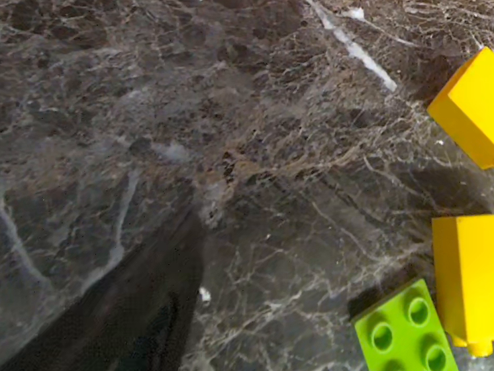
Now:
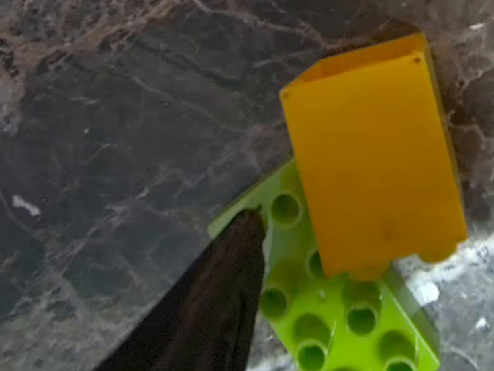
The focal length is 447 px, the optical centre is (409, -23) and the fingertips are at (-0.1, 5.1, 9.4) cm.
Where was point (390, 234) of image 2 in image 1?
out of view
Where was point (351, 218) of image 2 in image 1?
[484, 305]
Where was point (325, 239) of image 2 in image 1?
[469, 318]
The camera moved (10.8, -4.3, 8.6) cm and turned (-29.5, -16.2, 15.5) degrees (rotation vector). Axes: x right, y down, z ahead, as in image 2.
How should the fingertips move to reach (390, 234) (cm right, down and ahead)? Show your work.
Match in image 1: out of view, so can't triangulate
Depth by eye ≈ 9.4 cm
Right of the camera ≈ -0.4 cm
Down from the camera ≈ 5.1 cm
Offset = (right, down, depth) − fingertips = (-0.4, 5.1, 9.4) − (-0.1, 5.1, 9.4) = (-0.3, 0.0, 0.0) cm
Between the fingers? yes
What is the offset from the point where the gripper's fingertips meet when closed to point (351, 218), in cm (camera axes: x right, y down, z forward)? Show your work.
Match in image 1: (484, 305)
Lens distortion: small
With the camera's turn undone = (484, 305) rotated by (29.5, 16.2, -15.5) degrees = (647, 4)
Parallax in x = 647 − 351 = 296 px
Pixels from centre = 647 − 409 = 238 px
Depth = (focal length × move right − pixels from centre × move ahead) / parallax = (447 × 10.8 − 238 × 8.6) / 296 = (4827.6 − 2046.8) / 296 = 2780.8 / 296 = 9.4 cm
Right of the camera ≈ -1.2 cm
Down from the camera ≈ 4.7 cm
Offset = (right, down, depth) − fingertips = (-1.2, 4.7, 9.4) − (-0.1, 5.1, 9.4) = (-1.1, -0.4, 0.0) cm
Between the fingers? yes
